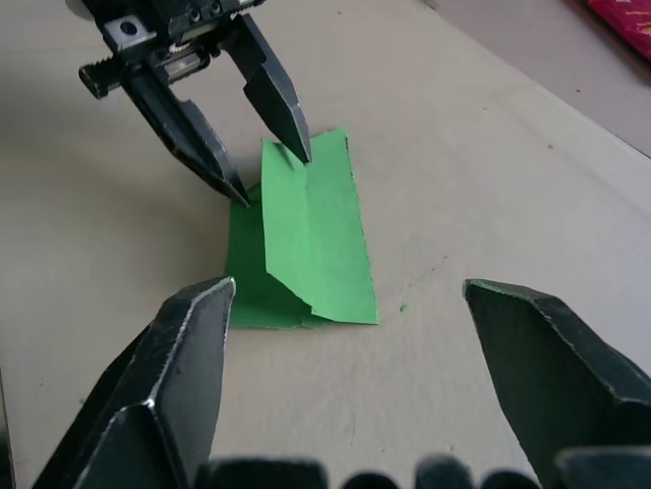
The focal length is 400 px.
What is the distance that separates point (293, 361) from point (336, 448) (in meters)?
0.037

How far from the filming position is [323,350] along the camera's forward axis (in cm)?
16.9

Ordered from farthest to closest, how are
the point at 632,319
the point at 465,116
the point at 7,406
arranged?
1. the point at 465,116
2. the point at 632,319
3. the point at 7,406

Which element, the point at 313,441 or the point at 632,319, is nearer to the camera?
the point at 313,441

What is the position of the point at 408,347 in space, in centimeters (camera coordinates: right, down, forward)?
(3.6, 4.7, 17.7)

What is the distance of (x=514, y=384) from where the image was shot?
0.267ft

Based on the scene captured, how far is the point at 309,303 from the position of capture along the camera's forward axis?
173 millimetres

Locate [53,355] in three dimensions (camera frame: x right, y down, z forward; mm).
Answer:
(-108, 44, 155)

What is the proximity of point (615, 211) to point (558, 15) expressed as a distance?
249 millimetres

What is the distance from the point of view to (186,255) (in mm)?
188

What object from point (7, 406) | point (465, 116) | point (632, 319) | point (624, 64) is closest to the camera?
point (7, 406)

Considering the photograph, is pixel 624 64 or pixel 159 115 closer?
pixel 159 115

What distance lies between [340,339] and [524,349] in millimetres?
104

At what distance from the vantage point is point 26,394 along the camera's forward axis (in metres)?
0.146

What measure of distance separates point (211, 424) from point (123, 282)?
0.118 m

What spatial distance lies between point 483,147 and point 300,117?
12.3cm

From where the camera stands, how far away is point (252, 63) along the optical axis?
194mm

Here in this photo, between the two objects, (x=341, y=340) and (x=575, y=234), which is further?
(x=575, y=234)

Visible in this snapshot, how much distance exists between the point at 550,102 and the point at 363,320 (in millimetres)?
226

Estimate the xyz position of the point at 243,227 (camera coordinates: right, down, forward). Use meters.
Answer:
(-0.039, -0.007, 0.190)

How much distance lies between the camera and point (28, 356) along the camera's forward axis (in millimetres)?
154

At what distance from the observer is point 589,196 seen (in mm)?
231

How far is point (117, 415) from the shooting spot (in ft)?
0.185
